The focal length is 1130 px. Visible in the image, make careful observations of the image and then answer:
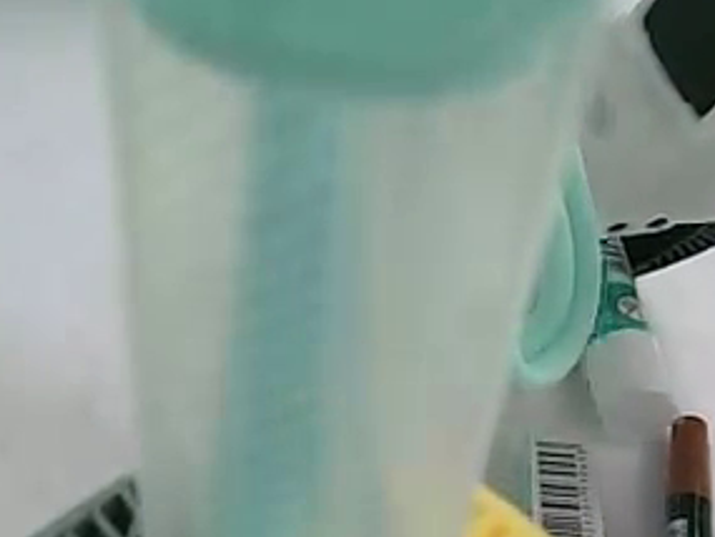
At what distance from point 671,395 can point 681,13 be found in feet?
0.377

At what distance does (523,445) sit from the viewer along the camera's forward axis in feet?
0.955

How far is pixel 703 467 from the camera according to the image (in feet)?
0.918

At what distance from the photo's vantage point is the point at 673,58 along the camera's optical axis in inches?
9.20

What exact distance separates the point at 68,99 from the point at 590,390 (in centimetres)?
20.3

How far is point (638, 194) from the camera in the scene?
0.262 meters

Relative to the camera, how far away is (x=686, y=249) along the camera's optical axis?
30.4 centimetres

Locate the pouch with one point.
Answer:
[327, 164]

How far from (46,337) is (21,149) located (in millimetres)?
86

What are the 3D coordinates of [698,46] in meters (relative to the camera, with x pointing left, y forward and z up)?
(-0.066, 0.225, 0.043)

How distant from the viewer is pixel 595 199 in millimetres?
273

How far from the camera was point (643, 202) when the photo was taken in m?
0.264

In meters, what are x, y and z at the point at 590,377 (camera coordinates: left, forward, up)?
(-0.062, 0.307, -0.029)

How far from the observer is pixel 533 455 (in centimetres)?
28.5
